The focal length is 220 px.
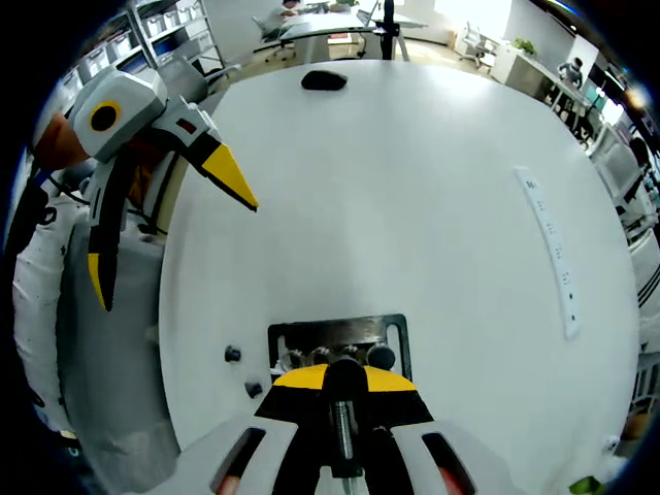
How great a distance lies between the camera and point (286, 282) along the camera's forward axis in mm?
224

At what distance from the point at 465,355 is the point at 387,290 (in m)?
0.11

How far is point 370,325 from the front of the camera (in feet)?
0.55

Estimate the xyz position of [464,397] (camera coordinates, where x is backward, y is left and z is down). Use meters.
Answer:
(-0.176, -0.134, 0.144)

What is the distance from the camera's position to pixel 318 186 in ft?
0.85

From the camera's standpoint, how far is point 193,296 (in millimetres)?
224

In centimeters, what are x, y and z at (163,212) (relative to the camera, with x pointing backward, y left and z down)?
(-118.6, 129.5, -37.6)

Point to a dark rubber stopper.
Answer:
(344, 374)

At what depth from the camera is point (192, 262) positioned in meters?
0.24

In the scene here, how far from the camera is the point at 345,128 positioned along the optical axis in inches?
11.62

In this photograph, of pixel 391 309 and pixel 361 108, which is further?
pixel 361 108

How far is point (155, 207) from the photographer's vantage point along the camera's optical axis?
116.5 cm

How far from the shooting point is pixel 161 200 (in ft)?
4.01

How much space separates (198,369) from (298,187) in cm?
25.7

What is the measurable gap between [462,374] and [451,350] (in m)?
0.03

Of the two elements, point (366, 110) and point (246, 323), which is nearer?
point (246, 323)

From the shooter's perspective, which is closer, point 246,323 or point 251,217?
point 246,323

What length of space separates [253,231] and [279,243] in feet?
0.13
